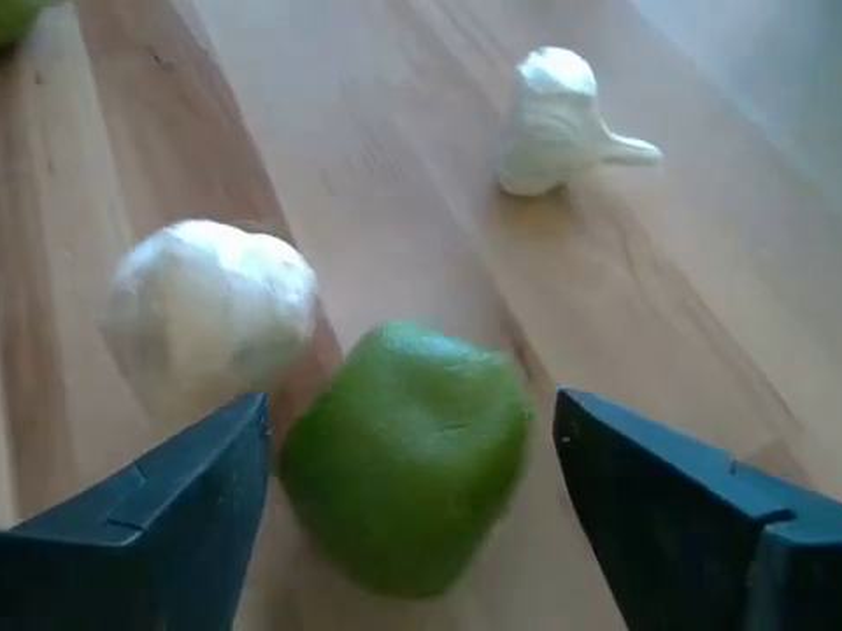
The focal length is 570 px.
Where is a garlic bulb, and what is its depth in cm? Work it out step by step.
Position in the image: (556, 137)
Edge pixels: (545, 47), (579, 169)
Size in pixels = √((579 − 545)² + (169 − 47)²) = 127 px
Physical size ≈ 3.1 cm
Depth = focal length × physical size ÷ size in pixels = 570 × 3.1 ÷ 127 = 13.9 cm
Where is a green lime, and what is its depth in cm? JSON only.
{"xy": [400, 465], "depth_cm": 9.6}
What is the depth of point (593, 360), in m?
0.137
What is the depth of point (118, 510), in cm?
6.0
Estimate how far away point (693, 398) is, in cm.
13.1
